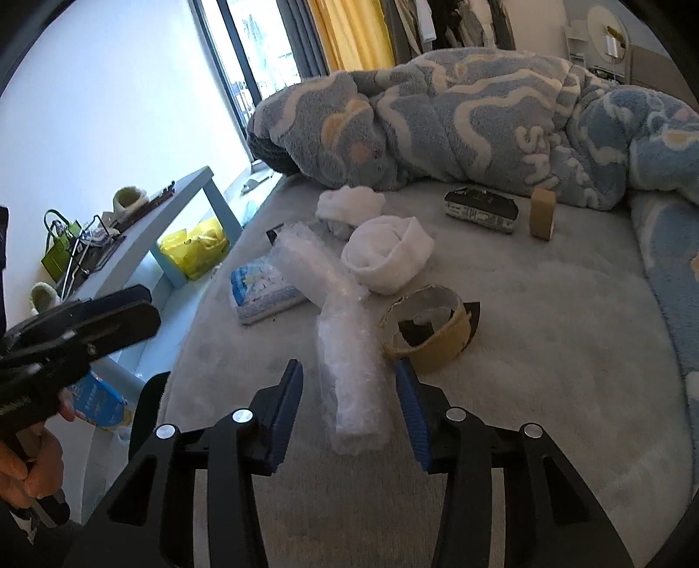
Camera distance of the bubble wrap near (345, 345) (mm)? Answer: Looking through the camera, the bubble wrap near (345, 345) is about 111 mm away.
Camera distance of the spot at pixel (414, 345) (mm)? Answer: Looking through the camera, the spot at pixel (414, 345) is about 133 mm away.
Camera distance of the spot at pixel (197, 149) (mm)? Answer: Looking through the camera, the spot at pixel (197, 149) is about 1362 mm away.
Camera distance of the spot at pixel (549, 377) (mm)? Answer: Looking through the camera, the spot at pixel (549, 377) is about 112 mm away.
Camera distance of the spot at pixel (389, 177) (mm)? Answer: Looking through the camera, the spot at pixel (389, 177) is about 292 mm away.
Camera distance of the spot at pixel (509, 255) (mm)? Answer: Looking through the camera, the spot at pixel (509, 255) is about 191 mm away.
